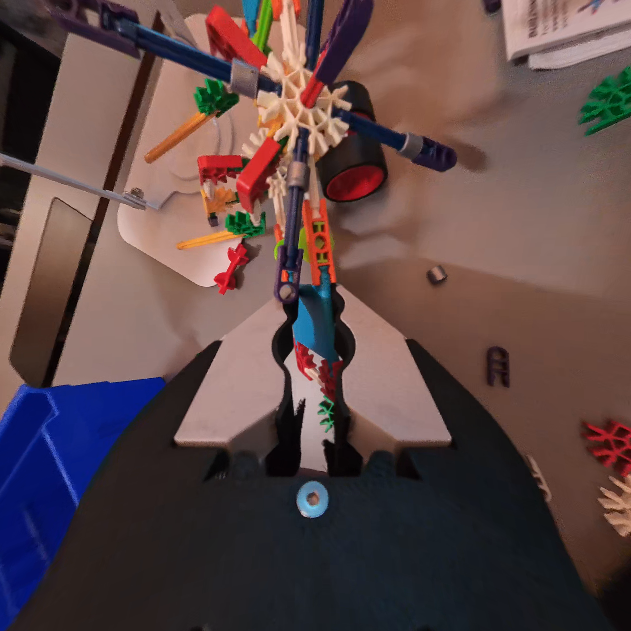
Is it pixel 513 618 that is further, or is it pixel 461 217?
pixel 461 217

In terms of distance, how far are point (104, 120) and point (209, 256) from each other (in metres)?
0.234

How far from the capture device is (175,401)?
0.072m

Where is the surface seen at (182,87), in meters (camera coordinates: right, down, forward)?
(-0.126, -0.217, 0.252)

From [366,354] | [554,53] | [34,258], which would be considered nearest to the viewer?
[366,354]

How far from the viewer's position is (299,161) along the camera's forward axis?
102mm

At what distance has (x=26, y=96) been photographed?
33.89 inches

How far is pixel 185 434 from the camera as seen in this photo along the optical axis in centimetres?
6.4

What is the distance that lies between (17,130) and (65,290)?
3.344 ft

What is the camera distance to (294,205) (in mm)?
104

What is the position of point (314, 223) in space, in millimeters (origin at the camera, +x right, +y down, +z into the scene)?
(-1, -41, 119)

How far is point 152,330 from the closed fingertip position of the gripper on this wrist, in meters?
0.212

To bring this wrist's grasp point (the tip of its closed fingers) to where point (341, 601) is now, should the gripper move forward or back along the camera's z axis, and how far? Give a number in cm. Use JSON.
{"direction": "back", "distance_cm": 11.3}

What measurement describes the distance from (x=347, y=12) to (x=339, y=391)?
0.341ft

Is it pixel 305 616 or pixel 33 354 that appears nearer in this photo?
pixel 305 616

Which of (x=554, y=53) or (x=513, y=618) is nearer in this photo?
(x=513, y=618)

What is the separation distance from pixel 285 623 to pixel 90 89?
494mm

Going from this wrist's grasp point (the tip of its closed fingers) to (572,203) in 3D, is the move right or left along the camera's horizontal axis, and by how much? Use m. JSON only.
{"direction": "right", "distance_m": 0.144}

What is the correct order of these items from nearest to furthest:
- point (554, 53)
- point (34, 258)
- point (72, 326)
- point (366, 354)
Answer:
point (366, 354), point (554, 53), point (72, 326), point (34, 258)

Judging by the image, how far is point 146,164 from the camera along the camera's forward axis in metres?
0.273

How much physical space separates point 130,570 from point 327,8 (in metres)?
0.323

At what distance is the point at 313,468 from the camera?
0.207m

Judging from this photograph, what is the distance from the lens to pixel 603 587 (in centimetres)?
14.1

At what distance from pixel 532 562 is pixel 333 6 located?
320 mm

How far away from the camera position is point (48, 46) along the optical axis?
1.865 meters

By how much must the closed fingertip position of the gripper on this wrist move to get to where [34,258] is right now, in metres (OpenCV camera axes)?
(-0.385, -0.062, 0.211)

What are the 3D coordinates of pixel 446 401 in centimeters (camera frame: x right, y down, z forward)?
(3.6, 2.3, 7.2)
